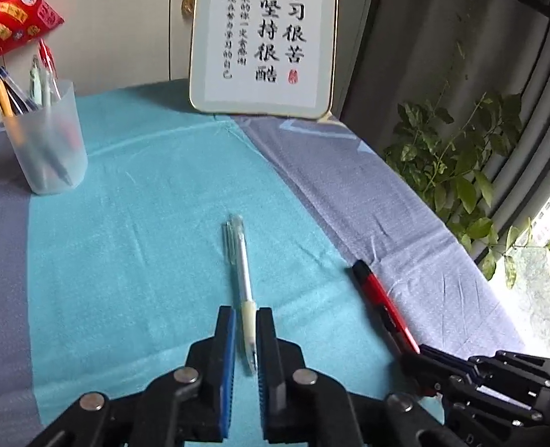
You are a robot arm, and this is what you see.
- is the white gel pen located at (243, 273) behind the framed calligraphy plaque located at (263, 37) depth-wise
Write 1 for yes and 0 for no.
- 0
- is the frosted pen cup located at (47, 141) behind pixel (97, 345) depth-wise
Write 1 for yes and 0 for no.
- 1
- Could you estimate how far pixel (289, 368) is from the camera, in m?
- Roughly 0.084 m.
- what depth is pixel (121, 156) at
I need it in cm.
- The camera is 29.5 cm from pixel (121, 156).
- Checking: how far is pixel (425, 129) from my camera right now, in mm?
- Looks like 537 mm.
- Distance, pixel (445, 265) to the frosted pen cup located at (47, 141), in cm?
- roughly 38.9 cm
